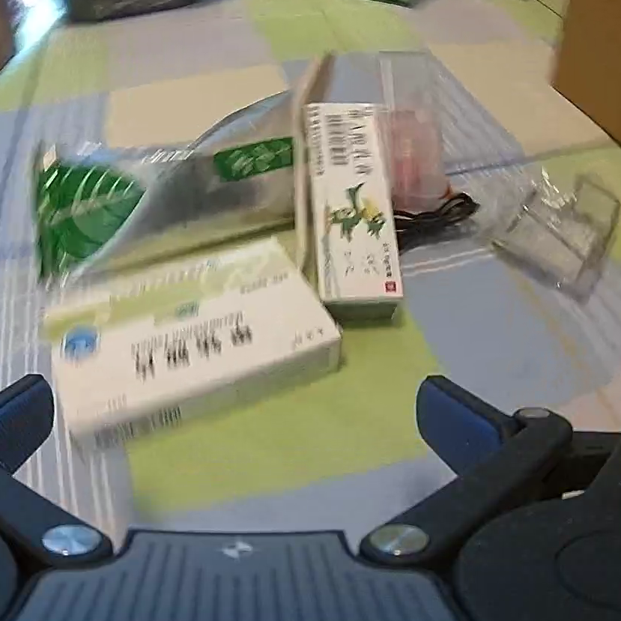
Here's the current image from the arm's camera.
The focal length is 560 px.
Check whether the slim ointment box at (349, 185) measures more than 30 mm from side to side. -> yes
